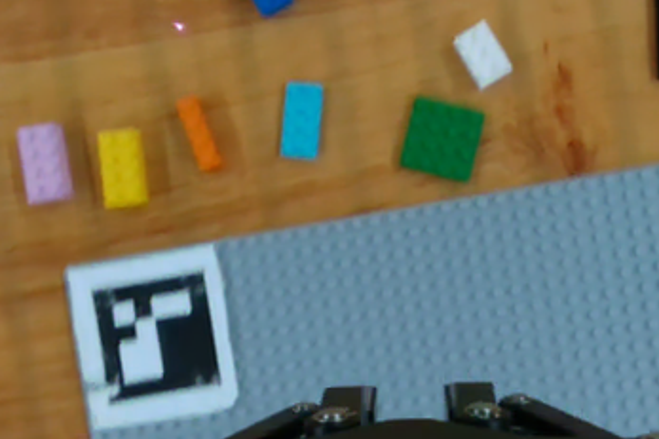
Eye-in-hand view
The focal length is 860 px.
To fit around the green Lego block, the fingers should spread 1.2 in.
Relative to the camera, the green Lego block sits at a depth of 14.5 in.
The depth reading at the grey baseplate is 14.4 in.
